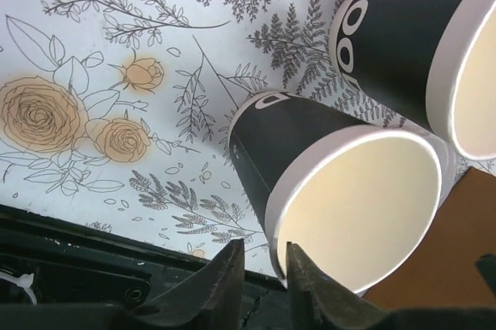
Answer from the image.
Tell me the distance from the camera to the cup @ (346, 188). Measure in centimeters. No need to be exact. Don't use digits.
Eighteen centimetres.

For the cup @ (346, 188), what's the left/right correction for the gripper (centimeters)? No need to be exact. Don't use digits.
Right: four centimetres.

